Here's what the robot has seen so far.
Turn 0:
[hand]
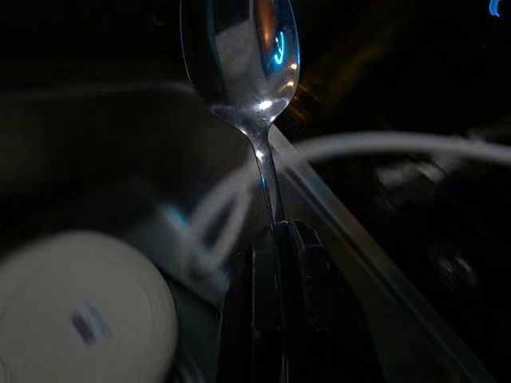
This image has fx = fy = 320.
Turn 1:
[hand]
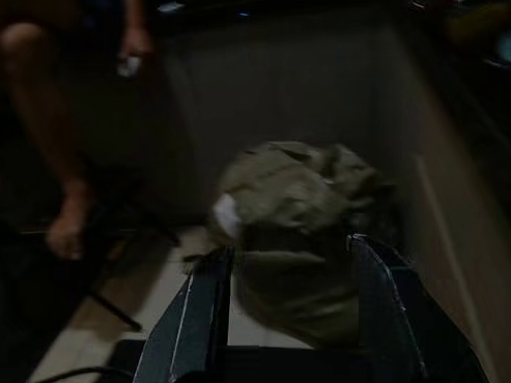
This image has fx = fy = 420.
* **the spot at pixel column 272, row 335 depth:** 123.9 centimeters.
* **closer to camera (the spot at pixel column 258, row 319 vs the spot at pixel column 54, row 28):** The spot at pixel column 54, row 28.
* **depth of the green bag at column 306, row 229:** 102.1 centimeters.
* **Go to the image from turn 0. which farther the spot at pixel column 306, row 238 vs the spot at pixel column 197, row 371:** The spot at pixel column 197, row 371.
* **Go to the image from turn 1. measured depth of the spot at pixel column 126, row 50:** 121.4 centimeters.
